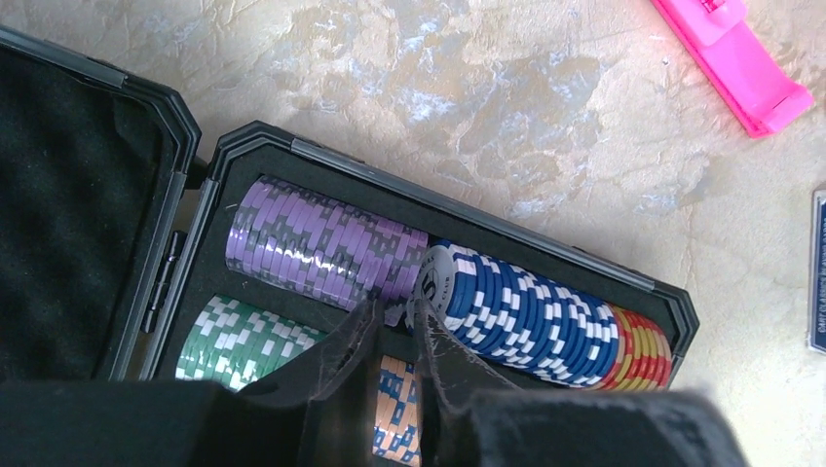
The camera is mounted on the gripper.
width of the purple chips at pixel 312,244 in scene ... 0.038 m
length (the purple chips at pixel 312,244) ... 0.067 m
